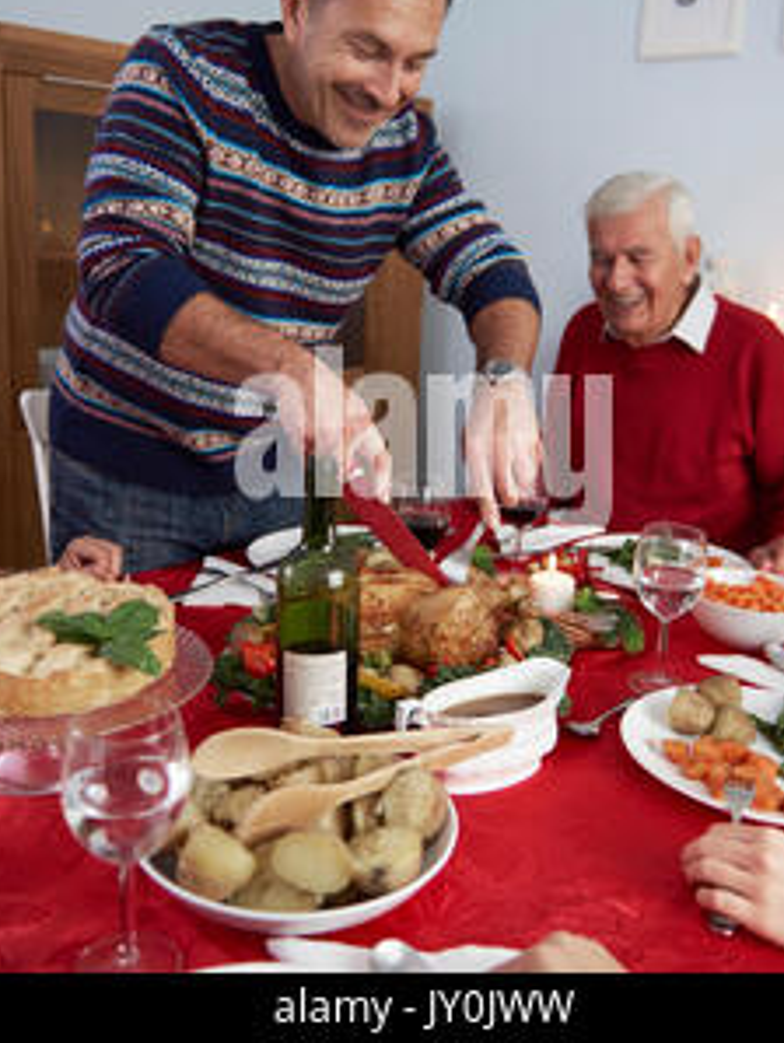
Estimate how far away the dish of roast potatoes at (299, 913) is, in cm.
88.9
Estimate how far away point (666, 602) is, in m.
1.499
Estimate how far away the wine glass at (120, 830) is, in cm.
84.6
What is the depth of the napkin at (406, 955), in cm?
83.3
